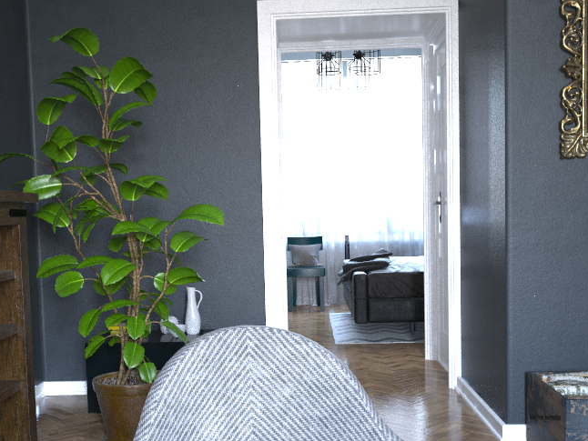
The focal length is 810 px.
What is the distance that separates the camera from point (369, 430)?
5.25ft

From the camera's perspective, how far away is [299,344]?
168 centimetres

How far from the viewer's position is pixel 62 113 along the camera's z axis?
4.78 m

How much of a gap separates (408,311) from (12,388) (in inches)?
151

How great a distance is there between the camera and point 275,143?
4.74 m

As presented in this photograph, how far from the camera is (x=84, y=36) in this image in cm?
365

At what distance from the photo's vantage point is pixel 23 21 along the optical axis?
4.73 metres

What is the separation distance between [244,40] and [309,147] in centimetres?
458

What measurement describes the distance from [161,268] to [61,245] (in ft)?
2.03

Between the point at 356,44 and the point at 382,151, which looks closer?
the point at 356,44

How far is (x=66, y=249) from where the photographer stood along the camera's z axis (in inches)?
188

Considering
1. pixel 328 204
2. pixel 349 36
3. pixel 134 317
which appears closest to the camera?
pixel 134 317

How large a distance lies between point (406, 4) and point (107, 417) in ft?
9.23

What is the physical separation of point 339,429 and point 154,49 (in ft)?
11.7

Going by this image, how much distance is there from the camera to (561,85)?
3601 mm

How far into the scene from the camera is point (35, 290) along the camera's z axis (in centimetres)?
473

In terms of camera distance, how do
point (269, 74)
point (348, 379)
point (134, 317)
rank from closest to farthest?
point (348, 379)
point (134, 317)
point (269, 74)

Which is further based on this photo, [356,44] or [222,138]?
[356,44]

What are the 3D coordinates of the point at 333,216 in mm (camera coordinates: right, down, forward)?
(450, -38, 9270)

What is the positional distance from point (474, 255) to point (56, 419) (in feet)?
7.79

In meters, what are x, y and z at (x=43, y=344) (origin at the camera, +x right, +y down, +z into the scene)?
(-1.52, 0.75, 4.79)

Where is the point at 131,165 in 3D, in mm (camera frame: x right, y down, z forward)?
(-961, -327, 4776)

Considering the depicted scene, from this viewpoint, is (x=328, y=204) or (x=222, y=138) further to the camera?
(x=328, y=204)
